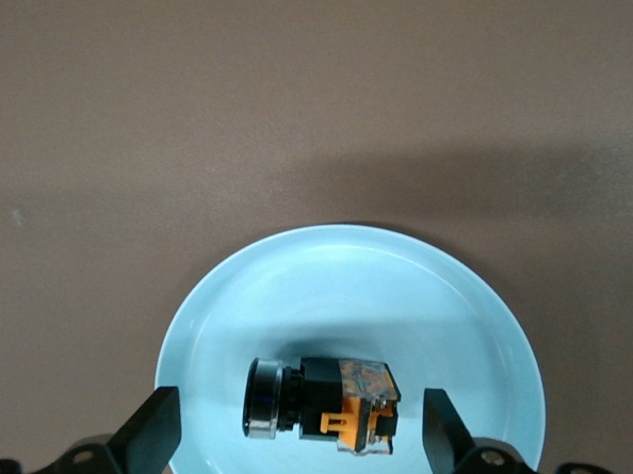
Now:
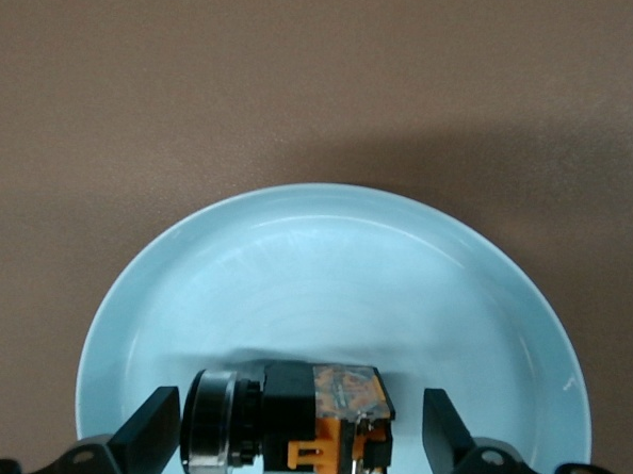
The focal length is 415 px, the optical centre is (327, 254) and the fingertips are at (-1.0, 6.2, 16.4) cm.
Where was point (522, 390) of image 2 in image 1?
[497, 385]
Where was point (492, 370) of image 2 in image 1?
[475, 368]
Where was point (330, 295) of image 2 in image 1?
[354, 305]
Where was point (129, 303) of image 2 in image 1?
[200, 304]
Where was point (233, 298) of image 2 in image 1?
[279, 304]
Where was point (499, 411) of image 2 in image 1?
[479, 400]
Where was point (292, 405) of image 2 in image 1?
[325, 387]
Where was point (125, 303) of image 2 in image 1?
[197, 305]
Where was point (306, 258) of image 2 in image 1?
[337, 276]
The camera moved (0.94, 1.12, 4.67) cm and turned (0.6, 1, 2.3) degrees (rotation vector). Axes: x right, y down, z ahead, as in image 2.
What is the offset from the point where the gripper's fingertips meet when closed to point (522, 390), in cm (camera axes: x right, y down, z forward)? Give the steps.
Match in image 1: (497, 385)
Lens distortion: small
With the camera's turn undone = (497, 385) rotated by (-0.6, -1, -2.3) degrees = (494, 382)
Disparity in x = 494 − 522 = -28 px
Pixels from centre = 494 − 327 = 167 px
Depth = (focal length × move right − pixels from centre × move ahead) ÷ disparity = (415 × 0.94 − 167 × 4.67) ÷ (-28) = (390.1 − 779.89) ÷ (-28) = -389.79 ÷ (-28) = 13.9 cm
Right of the camera = (x − centre x) × depth ÷ focal length = (522 − 327) × 13.9 ÷ 415 = 6.5 cm
Down from the camera = (y − centre y) × depth ÷ focal length = (390 − 254) × 13.9 ÷ 415 = 4.6 cm
From the fingertips = (right, down, depth) − fingertips = (6.5, 4.6, 13.9) − (-1.0, 6.2, 16.4) = (7.5, -1.6, -2.5) cm
Between the fingers? no
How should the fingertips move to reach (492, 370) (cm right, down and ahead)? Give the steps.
Match in image 1: (475, 368)
Lens distortion: small
With the camera's turn undone = (475, 368) rotated by (-0.6, -1, -2.3) degrees = (472, 366)
Disparity in x = 472 − 492 = -20 px
Pixels from centre = 472 − 327 = 145 px
Depth = (focal length × move right − pixels from centre × move ahead) ÷ disparity = (415 × 0.94 − 145 × 4.67) ÷ (-20) = (390.1 − 677.15) ÷ (-20) = -287.05 ÷ (-20) = 14.4 cm
Right of the camera = (x − centre x) × depth ÷ focal length = (492 − 327) × 14.4 ÷ 415 = 5.7 cm
Down from the camera = (y − centre y) × depth ÷ focal length = (370 − 254) × 14.4 ÷ 415 = 4.0 cm
From the fingertips = (right, down, depth) − fingertips = (5.7, 4.0, 14.4) − (-1.0, 6.2, 16.4) = (6.7, -2.2, -2.0) cm
Between the fingers? no
